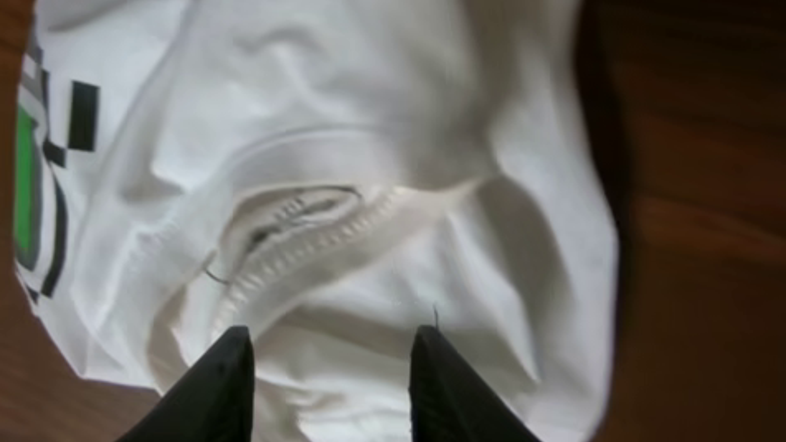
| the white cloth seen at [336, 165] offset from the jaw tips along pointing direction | 71 millimetres. |
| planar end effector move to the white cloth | Right by 0 millimetres and up by 8 millimetres. |
